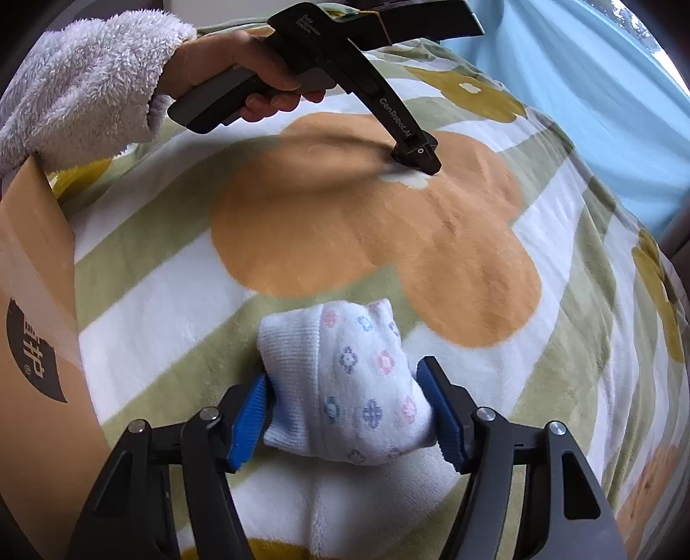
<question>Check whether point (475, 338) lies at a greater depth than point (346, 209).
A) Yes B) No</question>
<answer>B</answer>
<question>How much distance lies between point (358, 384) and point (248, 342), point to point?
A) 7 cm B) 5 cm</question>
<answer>A</answer>
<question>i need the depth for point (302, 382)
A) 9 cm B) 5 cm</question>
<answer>A</answer>
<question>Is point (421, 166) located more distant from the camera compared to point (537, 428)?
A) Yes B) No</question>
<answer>A</answer>
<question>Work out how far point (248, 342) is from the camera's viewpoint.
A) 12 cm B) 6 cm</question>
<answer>A</answer>
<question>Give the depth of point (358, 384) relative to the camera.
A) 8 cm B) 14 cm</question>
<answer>A</answer>
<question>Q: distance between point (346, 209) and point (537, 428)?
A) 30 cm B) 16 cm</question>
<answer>B</answer>
